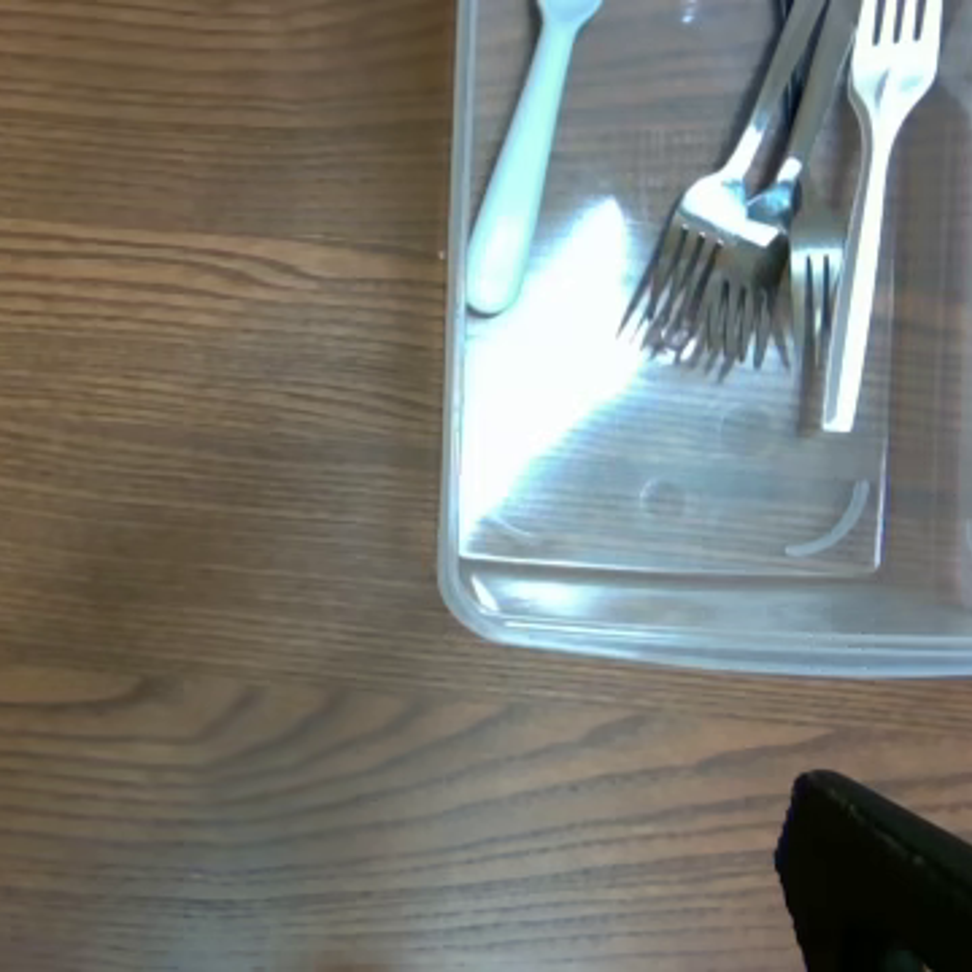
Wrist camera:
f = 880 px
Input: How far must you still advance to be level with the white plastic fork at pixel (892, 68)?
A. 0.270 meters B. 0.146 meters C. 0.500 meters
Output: A
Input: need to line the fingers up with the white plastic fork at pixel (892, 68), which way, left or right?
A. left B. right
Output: B
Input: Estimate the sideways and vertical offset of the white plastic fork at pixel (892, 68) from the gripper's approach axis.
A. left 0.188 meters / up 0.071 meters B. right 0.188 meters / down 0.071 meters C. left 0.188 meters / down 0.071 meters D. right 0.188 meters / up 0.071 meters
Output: D
